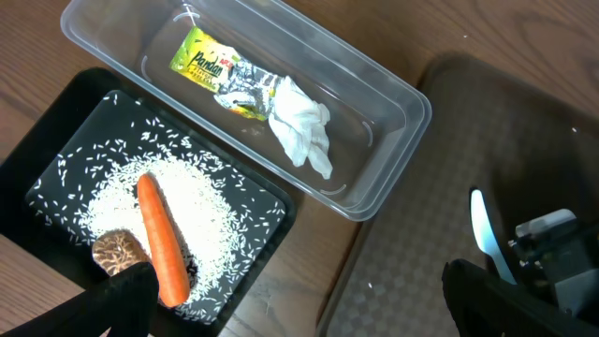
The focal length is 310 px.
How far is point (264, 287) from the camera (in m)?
0.34
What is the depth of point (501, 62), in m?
0.39
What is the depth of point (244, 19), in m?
0.35
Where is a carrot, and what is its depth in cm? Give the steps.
Location: (167, 257)
Edges: (149, 175), (177, 304)
Apparent span = √((177 − 149)² + (304 − 175)²) = 132 px
True span ≈ 14.1 cm
Distance from the camera = focal length × true span ÷ apparent span = 310 × 14.1 ÷ 132 = 33.1 cm
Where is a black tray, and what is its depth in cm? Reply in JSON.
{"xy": [30, 164], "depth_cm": 32.7}
